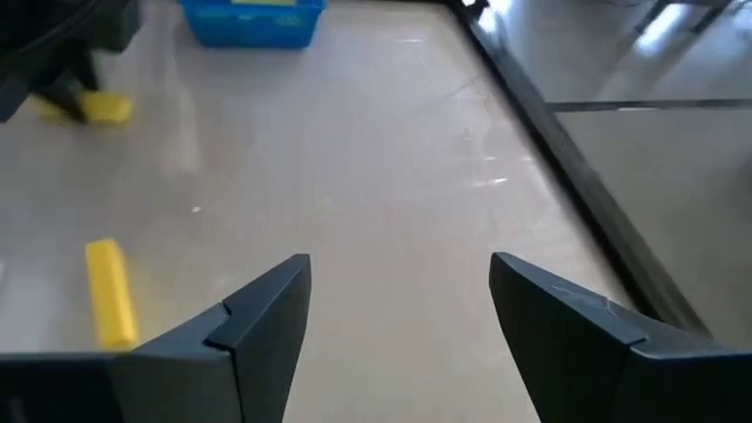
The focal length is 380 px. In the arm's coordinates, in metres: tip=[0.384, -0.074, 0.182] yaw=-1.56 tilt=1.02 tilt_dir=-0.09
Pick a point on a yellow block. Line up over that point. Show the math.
Yellow block: pixel (106, 263)
Going straight down, the gripper lands at: (343, 400)
Error right in the image ≈ -0.164 m
Error up in the image ≈ 0.071 m
Image right, in the arm's axes = (cos(yaw), sin(yaw)) = (cos(-1.56), sin(-1.56)) = (0.011, -1.000)
Image up, in the arm's axes = (-sin(yaw), cos(yaw)) = (1.000, 0.011)
Move = error right × image right + error up × image up = -0.164 × (0.011, -1.000) + 0.071 × (1.000, 0.011) = (0.069, 0.165) m
New position = tip + move = (0.384, -0.074) + (0.069, 0.165) = (0.453, 0.091) m
Length of the move = √(0.069² + 0.165²) = 0.179 m
Already lined up (within 0.02 m)? 0.179 ≥ 0.02, so no
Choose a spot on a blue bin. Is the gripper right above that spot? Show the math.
Blue bin: pixel (228, 25)
Going straight down, the gripper lands at: (343, 400)
Error right in the image ≈ -0.146 m
Error up in the image ≈ 0.349 m
Image right, in the arm's axes = (cos(yaw), sin(yaw)) = (cos(-1.56), sin(-1.56)) = (0.011, -1.000)
Image up, in the arm's axes = (-sin(yaw), cos(yaw)) = (1.000, 0.011)
Move = error right × image right + error up × image up = -0.146 × (0.011, -1.000) + 0.349 × (1.000, 0.011) = (0.347, 0.150) m
New position = tip + move = (0.384, -0.074) + (0.347, 0.150) = (0.731, 0.076) m
Length of the move = √(0.347² + 0.150²) = 0.378 m
Lined up (within 0.02 m)? 0.378 ≥ 0.02, so no
